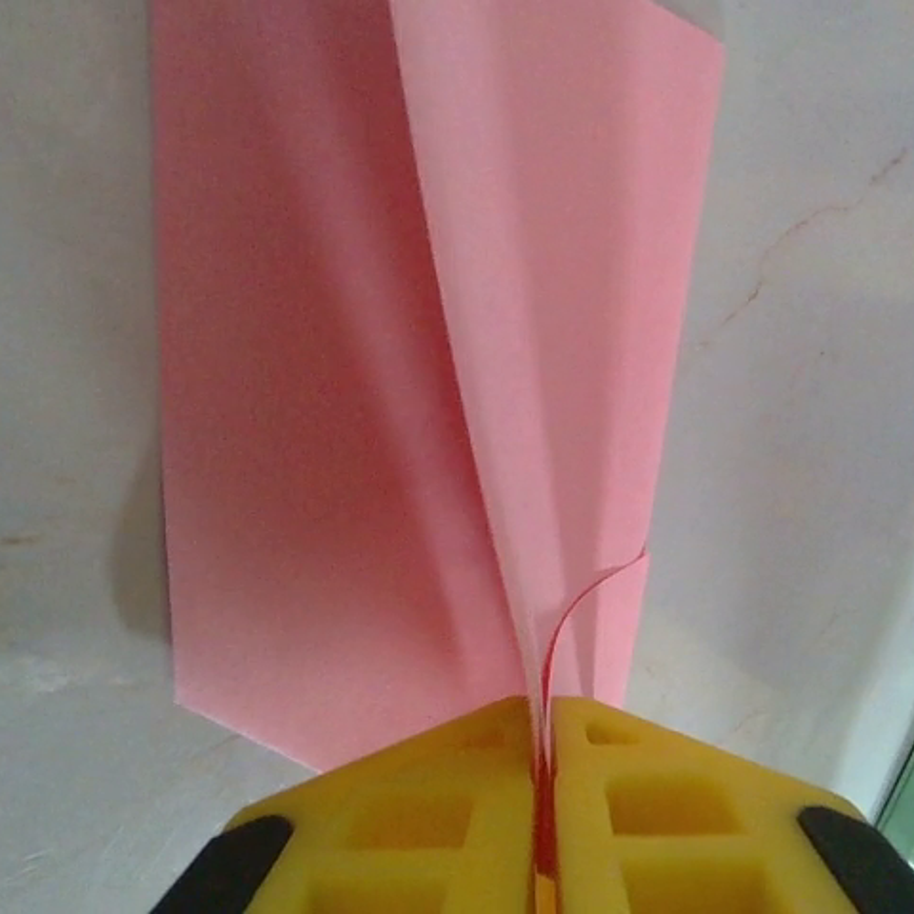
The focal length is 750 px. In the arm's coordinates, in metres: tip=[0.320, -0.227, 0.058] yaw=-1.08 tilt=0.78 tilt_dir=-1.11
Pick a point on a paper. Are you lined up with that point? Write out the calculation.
Paper: at (494, 286)
Going straight down, the gripper lands at: (378, 605)
Offset right in the picture ≈ 0.025 m
Offset up in the picture ≈ 0.045 m
Picture right, in the arm's axes = (cos(yaw), sin(yaw)) = (cos(-1.08), sin(-1.08)) = (0.471, -0.882)
Picture up, in the arm's axes = (-sin(yaw), cos(yaw)) = (0.882, 0.471)
Move = offset right × picture right + offset up × picture up = 0.025 × (0.471, -0.882) + 0.045 × (0.882, 0.471) = (0.051, -0.001) m
New position = tip + move = (0.320, -0.227) + (0.051, -0.001) = (0.371, -0.228) m
Distance to move = √(0.051² + (-0.001)²) = 0.051 m
Lined up (within 0.02 m)? 0.051 ≥ 0.02, so no
